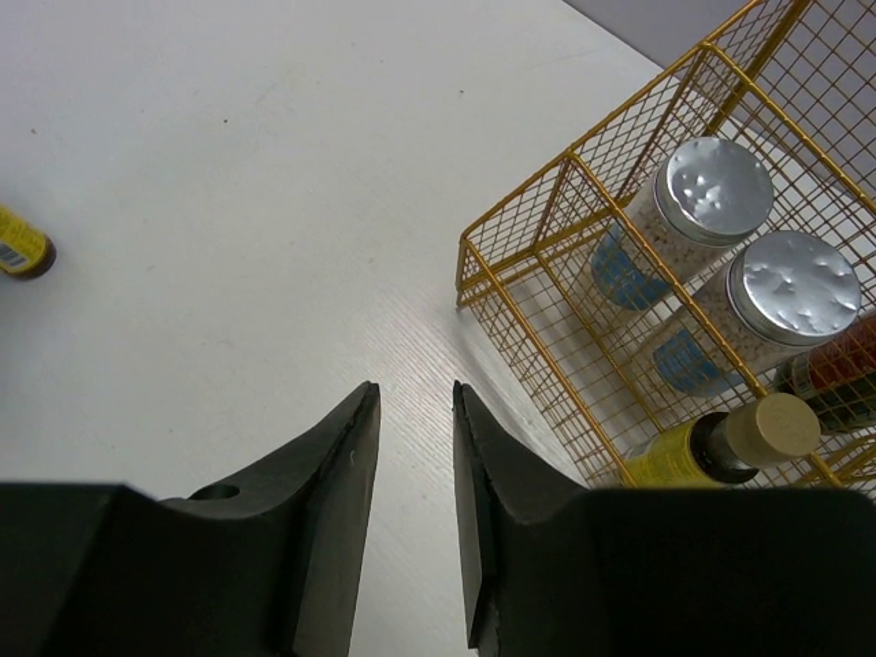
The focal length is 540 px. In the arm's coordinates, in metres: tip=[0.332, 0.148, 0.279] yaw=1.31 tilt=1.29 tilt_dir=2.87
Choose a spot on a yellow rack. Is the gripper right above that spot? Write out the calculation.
Yellow rack: pixel (545, 320)
Spot straight below the gripper: (422, 499)
Offset right in the picture ≈ 0.098 m
Offset up in the picture ≈ 0.140 m
Picture right, in the arm's axes = (cos(yaw), sin(yaw)) = (cos(1.31), sin(1.31)) = (0.258, 0.966)
Picture up, in the arm's axes = (-sin(yaw), cos(yaw)) = (-0.966, 0.258)
Move = offset right * picture right + offset up * picture up = 0.098 * (0.258, 0.966) + 0.140 * (-0.966, 0.258) = (-0.110, 0.131) m
Target = tip + move = (0.332, 0.148) + (-0.110, 0.131) = (0.222, 0.279) m
Length of the move = sqrt((-0.110)^2 + 0.131^2) = 0.171 m
Lined up (within 0.02 m)? 0.171 >= 0.02, so no
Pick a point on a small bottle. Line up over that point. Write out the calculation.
Small bottle: pixel (716, 451)
Spot straight below the gripper: (422, 499)
Offset right in the picture ≈ 0.143 m
Offset up in the picture ≈ 0.007 m
Picture right, in the arm's axes = (cos(yaw), sin(yaw)) = (cos(1.31), sin(1.31)) = (0.258, 0.966)
Picture up, in the arm's axes = (-sin(yaw), cos(yaw)) = (-0.966, 0.258)
Move = offset right * picture right + offset up * picture up = 0.143 * (0.258, 0.966) + 0.007 * (-0.966, 0.258) = (0.030, 0.140) m
Target = tip + move = (0.332, 0.148) + (0.030, 0.140) = (0.362, 0.288) m
Length of the move = sqrt(0.030^2 + 0.140^2) = 0.143 m
Lined up before moving (within 0.02 m)? 0.143 >= 0.02, so no
